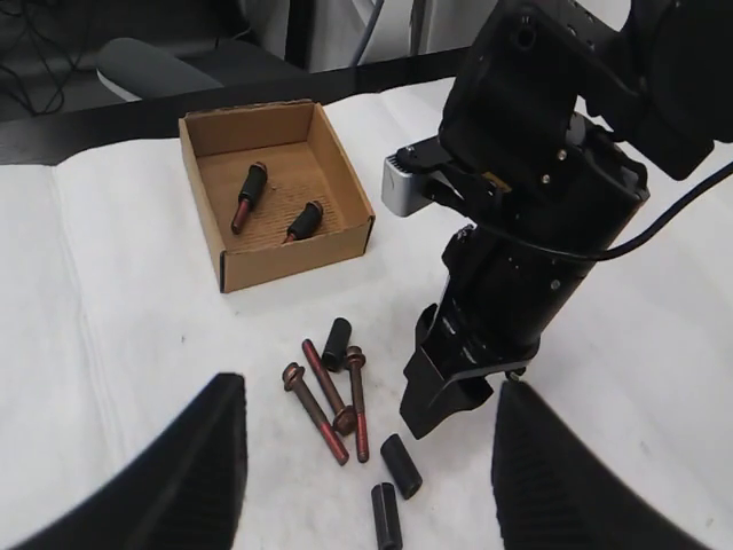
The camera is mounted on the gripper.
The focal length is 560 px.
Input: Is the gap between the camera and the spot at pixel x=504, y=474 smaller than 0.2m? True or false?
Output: true
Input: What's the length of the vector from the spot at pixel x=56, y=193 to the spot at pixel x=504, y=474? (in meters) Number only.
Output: 0.473
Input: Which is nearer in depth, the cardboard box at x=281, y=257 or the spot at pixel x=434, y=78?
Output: cardboard box at x=281, y=257
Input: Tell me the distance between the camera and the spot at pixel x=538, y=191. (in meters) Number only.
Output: 0.249
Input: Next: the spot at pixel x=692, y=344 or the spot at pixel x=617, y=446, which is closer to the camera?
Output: spot at pixel x=617, y=446
